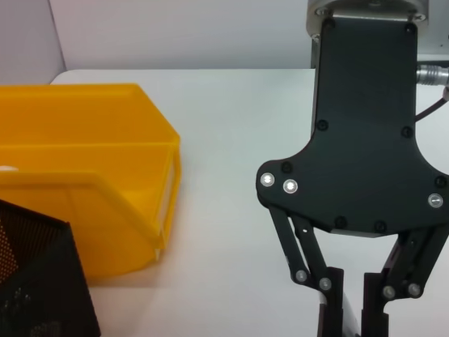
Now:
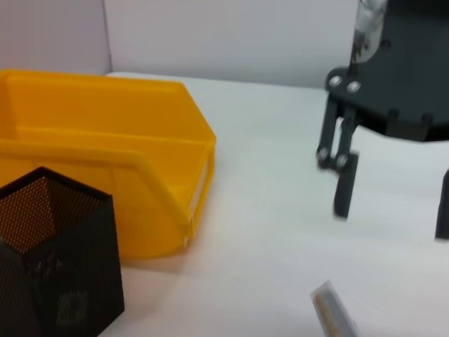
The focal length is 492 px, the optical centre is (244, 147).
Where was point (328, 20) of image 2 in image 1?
out of view
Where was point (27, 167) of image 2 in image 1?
out of view
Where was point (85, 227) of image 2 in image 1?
[43, 262]
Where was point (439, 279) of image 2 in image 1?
hidden
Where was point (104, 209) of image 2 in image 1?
[63, 238]
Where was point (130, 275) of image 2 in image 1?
[102, 296]
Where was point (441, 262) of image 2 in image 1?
hidden
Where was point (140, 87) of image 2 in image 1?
[92, 92]
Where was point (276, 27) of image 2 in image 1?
[232, 8]
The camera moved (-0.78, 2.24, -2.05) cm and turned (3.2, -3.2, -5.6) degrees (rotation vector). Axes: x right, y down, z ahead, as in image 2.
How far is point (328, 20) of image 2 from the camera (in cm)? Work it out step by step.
Match in image 1: out of view, so can't triangulate
Depth ≈ 78.2 cm
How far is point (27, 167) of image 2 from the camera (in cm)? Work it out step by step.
Match in image 1: out of view, so can't triangulate
Depth ≈ 38.8 cm
